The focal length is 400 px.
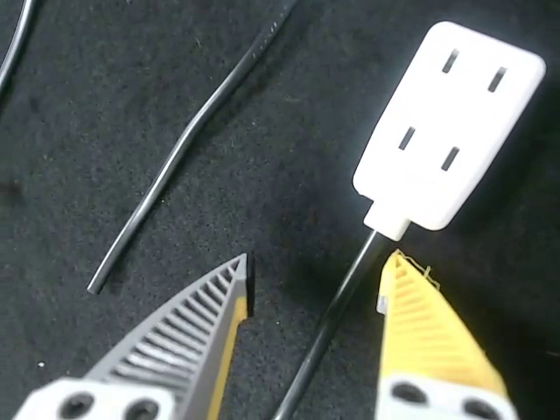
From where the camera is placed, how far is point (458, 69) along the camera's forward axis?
0.103 metres

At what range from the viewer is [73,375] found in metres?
0.163

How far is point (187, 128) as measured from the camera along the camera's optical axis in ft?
0.464

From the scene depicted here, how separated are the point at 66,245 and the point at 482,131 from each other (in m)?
0.155

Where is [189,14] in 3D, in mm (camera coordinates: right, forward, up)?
(-30, 147, 70)

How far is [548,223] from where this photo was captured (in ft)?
0.366

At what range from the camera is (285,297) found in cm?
13.5

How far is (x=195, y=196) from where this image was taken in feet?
0.479

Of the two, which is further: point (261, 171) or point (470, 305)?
point (261, 171)

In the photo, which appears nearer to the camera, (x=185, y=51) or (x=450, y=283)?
(x=450, y=283)

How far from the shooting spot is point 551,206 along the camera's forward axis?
111mm

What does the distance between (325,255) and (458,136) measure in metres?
0.054

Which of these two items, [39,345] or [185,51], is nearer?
[185,51]

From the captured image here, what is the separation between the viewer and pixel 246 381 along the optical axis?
139mm

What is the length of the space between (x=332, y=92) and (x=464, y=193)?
2.08 inches

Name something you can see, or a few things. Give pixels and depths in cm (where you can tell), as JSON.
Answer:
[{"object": "white socket block", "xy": [451, 122], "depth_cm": 10.4}, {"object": "loose cord", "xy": [169, 165]}]

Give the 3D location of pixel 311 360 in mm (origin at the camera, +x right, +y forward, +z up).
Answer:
(13, 131, -51)

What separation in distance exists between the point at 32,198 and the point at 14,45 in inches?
2.64
